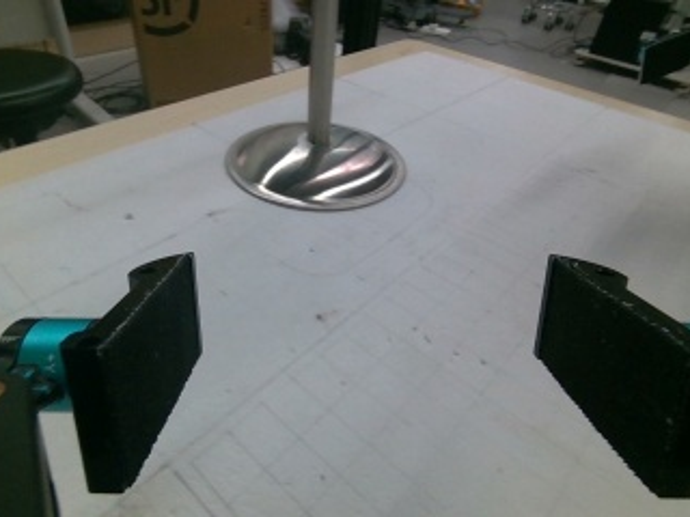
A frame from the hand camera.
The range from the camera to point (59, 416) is 20 centimetres.
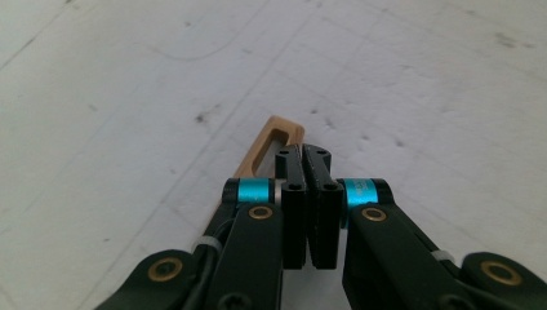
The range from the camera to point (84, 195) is 13 centimetres.
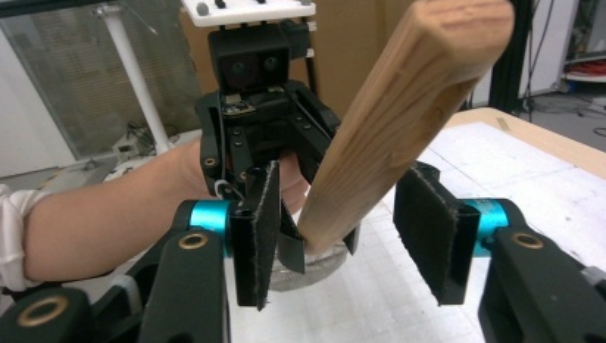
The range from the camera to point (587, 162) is 42 centimetres.
